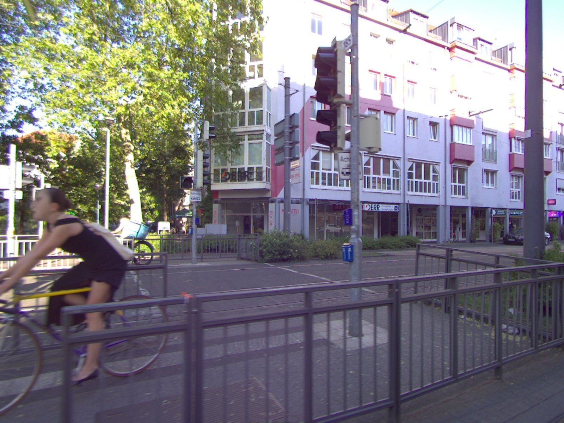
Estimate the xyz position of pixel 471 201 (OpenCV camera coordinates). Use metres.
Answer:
(16.59, -0.85, 30.30)

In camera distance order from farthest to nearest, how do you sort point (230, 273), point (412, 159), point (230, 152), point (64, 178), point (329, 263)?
point (412, 159)
point (64, 178)
point (230, 152)
point (329, 263)
point (230, 273)

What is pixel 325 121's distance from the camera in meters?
4.50

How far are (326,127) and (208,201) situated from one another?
61.5 feet

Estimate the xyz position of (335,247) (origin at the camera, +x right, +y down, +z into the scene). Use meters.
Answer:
(2.08, 1.34, 13.57)

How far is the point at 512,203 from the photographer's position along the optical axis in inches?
1307

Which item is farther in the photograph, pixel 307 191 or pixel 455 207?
pixel 455 207

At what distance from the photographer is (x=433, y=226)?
32.4 meters

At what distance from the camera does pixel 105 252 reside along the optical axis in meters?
2.84

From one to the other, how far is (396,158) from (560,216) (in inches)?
1354

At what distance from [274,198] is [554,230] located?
34.0 meters

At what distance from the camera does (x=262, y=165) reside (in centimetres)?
2051

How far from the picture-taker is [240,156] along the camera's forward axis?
69.3 feet

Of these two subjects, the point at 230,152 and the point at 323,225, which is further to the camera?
the point at 323,225

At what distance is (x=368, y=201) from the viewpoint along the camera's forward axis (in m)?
28.6

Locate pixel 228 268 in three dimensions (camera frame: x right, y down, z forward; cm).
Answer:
(-147, 153, 964)

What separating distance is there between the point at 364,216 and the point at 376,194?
4.55 meters

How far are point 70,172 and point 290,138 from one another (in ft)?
62.1

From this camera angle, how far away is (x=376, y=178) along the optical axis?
25.5 meters

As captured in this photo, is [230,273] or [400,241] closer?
[230,273]

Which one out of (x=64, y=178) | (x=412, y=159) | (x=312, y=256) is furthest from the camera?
(x=412, y=159)

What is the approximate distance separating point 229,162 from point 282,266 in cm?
1228

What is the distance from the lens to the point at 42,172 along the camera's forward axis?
2184 cm
